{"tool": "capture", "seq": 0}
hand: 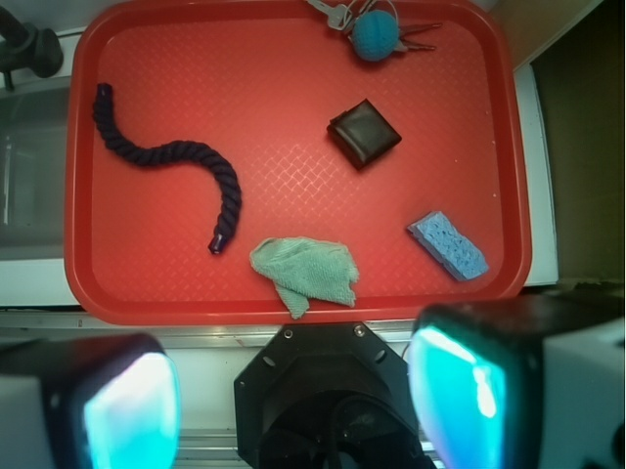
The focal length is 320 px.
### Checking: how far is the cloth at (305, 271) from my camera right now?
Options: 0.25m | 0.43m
0.25m

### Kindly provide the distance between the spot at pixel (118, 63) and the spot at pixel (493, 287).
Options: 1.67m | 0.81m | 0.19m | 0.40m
0.40m

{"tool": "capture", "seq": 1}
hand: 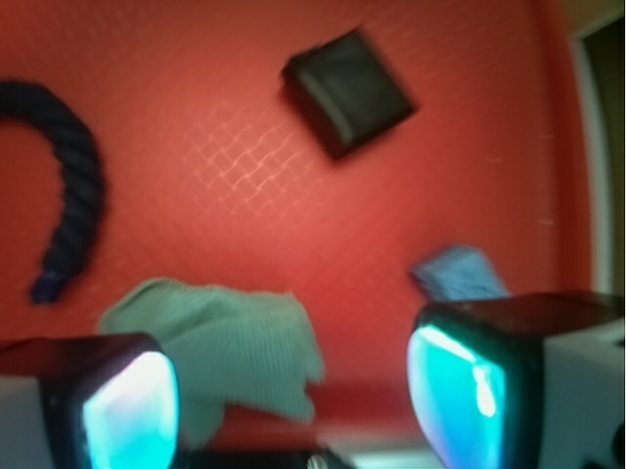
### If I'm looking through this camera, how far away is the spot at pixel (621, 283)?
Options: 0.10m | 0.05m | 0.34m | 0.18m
0.18m

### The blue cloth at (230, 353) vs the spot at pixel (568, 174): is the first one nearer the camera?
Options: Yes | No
Yes

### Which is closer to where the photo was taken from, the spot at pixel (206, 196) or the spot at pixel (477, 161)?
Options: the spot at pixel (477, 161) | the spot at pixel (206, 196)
the spot at pixel (206, 196)

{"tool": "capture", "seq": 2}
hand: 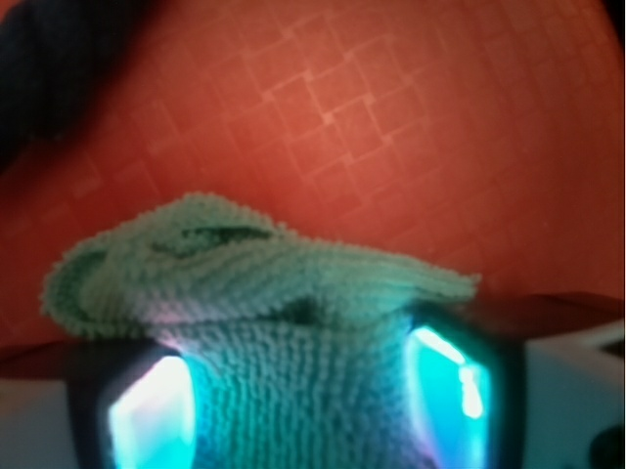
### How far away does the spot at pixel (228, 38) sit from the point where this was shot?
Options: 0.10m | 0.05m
0.05m

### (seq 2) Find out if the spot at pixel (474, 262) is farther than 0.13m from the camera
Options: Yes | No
No

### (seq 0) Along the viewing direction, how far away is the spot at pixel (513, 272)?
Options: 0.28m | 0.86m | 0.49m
0.28m

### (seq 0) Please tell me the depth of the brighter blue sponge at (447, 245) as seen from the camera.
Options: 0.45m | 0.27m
0.27m

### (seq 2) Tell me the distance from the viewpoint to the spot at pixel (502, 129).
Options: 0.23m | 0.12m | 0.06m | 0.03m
0.06m

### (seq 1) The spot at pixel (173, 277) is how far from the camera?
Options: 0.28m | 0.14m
0.14m

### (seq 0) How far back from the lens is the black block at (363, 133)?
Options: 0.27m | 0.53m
0.27m

